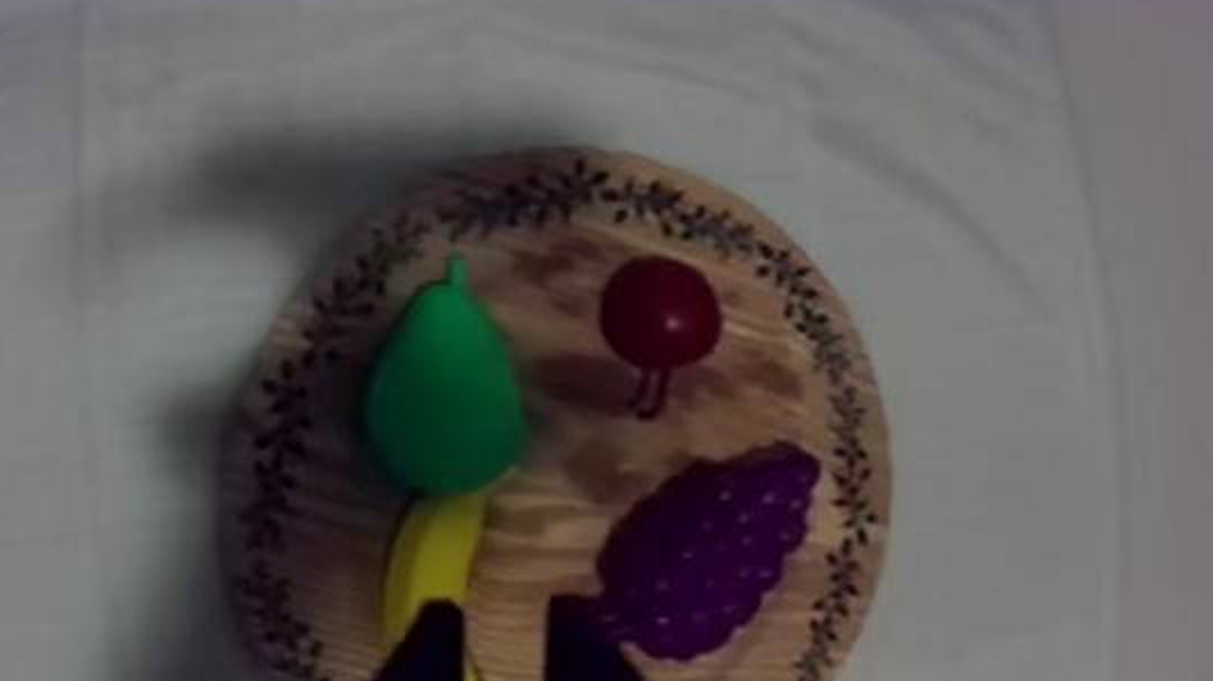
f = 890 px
[request] Robot gripper fingers open to 8.6 cm: is the pear too wide to fit between them?
(A) Yes
(B) No
[reply] B
[request] What displacement of the banana located at (x=438, y=538), in camera-frame left/right, up/down and forward/back, would make it coincide with the pear located at (x=447, y=433)?
(A) right 1 cm, then down 4 cm, then back 1 cm
(B) right 1 cm, then up 4 cm, then back 1 cm
[reply] B
[request] For reaching the wooden board located at (x=549, y=212), does the banana go up or down in the picture?
(A) down
(B) up
[reply] B
